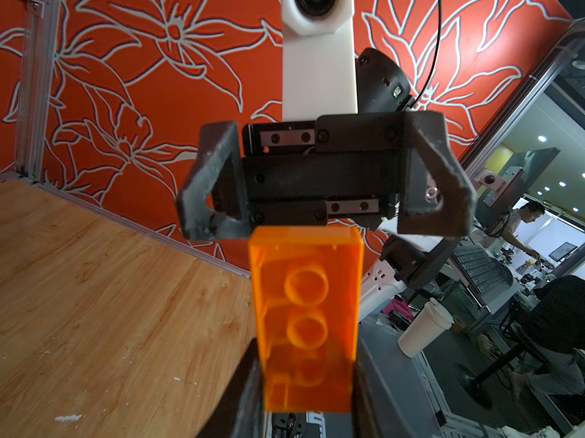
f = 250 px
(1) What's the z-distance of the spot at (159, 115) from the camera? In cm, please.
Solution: Depth: 63.4 cm.
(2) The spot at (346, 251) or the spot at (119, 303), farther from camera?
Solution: The spot at (119, 303), by depth.
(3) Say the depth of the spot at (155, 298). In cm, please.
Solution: It's 55.8 cm away.
